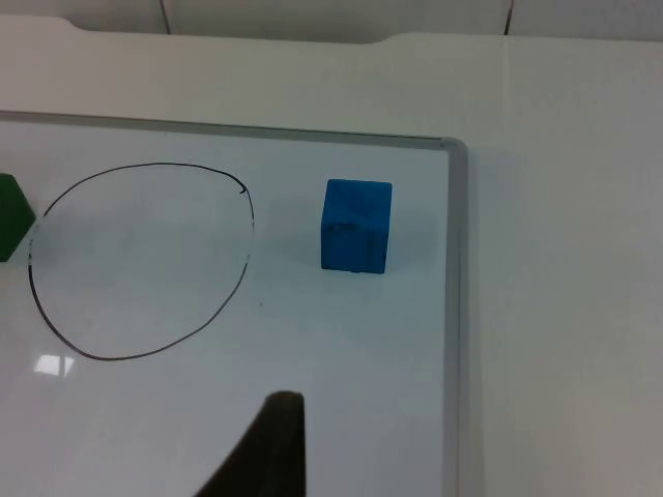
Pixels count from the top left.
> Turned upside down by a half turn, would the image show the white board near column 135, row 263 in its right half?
Yes.
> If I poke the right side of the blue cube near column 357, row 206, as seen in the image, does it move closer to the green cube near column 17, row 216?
Yes.
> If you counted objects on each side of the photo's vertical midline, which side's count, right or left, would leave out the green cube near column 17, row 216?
Right.
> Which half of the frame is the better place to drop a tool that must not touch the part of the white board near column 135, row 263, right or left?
Right.
